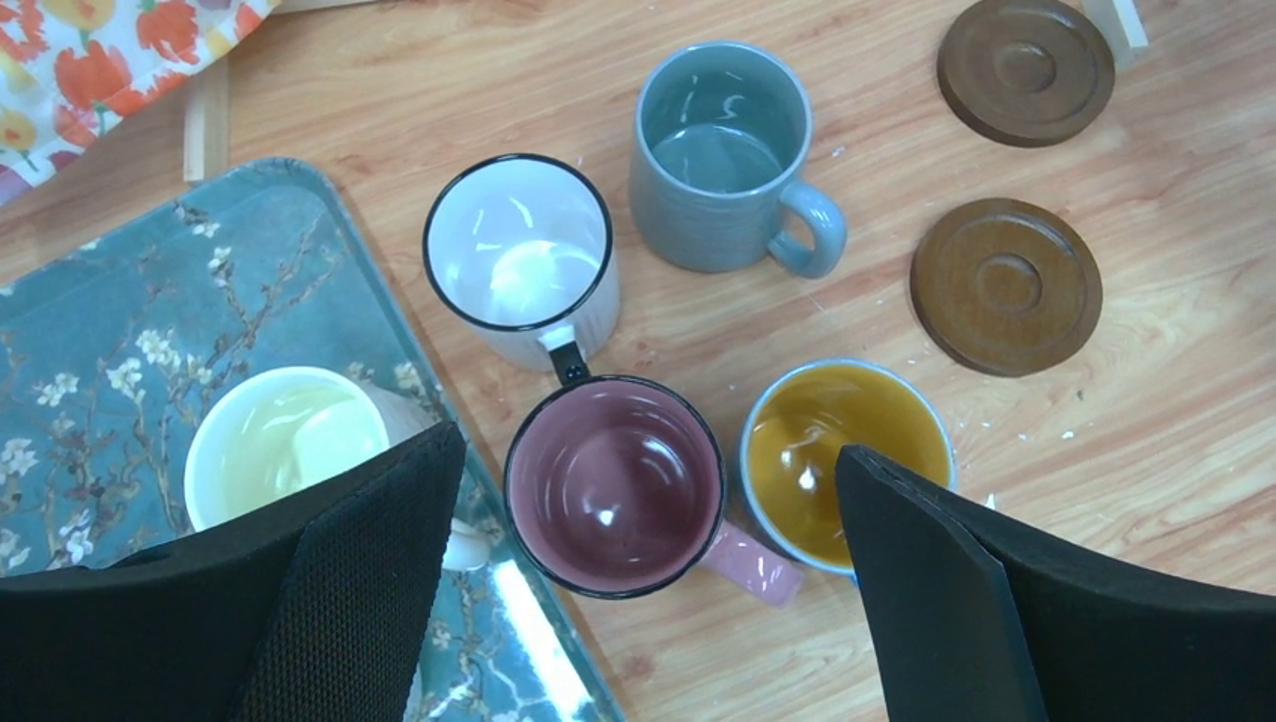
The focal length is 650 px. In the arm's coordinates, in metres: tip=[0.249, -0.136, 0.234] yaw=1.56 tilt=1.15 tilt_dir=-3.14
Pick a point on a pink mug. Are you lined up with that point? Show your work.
Pink mug: pixel (613, 465)
Spot straight below the gripper: (659, 509)
Gap right in the image ≈ -0.025 m
Gap up in the image ≈ 0.024 m
Image right, in the arm's axes = (cos(yaw), sin(yaw)) = (cos(1.56), sin(1.56)) = (0.011, 1.000)
Image up, in the arm's axes = (-sin(yaw), cos(yaw)) = (-1.000, 0.011)
Move = gap right * image right + gap up * image up = -0.025 * (0.011, 1.000) + 0.024 * (-1.000, 0.011) = (-0.024, -0.025) m
New position = tip + move = (0.249, -0.136) + (-0.024, -0.025) = (0.225, -0.161) m
Length of the move = sqrt((-0.024)^2 + (-0.025)^2) = 0.035 m
Lined up (within 0.02 m)? 0.035 >= 0.02, so no
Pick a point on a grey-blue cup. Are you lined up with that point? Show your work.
Grey-blue cup: pixel (724, 106)
Spot straight below the gripper: (659, 509)
Gap right in the image ≈ 0.035 m
Gap up in the image ≈ 0.234 m
Image right, in the arm's axes = (cos(yaw), sin(yaw)) = (cos(1.56), sin(1.56)) = (0.011, 1.000)
Image up, in the arm's axes = (-sin(yaw), cos(yaw)) = (-1.000, 0.011)
Move = gap right * image right + gap up * image up = 0.035 * (0.011, 1.000) + 0.234 * (-1.000, 0.011) = (-0.234, 0.038) m
New position = tip + move = (0.249, -0.136) + (-0.234, 0.038) = (0.015, -0.098) m
Length of the move = sqrt((-0.234)^2 + 0.038^2) = 0.237 m
Lined up (within 0.02 m)? 0.237 >= 0.02, so no
